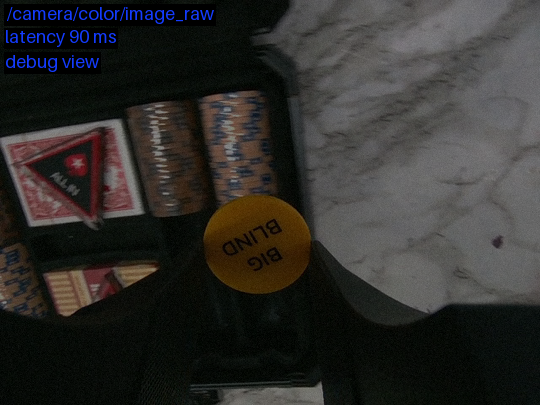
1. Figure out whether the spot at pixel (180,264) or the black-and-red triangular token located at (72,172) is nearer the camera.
spot at pixel (180,264)
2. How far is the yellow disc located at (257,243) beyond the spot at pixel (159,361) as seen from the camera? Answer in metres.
0.06
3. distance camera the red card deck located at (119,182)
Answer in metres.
0.22
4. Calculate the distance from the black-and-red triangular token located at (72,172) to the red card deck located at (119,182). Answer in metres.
0.03
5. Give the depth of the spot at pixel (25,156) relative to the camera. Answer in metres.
0.22
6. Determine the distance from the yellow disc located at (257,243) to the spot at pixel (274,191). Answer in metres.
0.06
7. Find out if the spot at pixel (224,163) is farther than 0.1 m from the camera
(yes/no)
yes
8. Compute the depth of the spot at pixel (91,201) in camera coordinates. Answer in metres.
0.22
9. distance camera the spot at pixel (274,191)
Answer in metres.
0.20
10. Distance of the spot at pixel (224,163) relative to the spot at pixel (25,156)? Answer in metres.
0.14
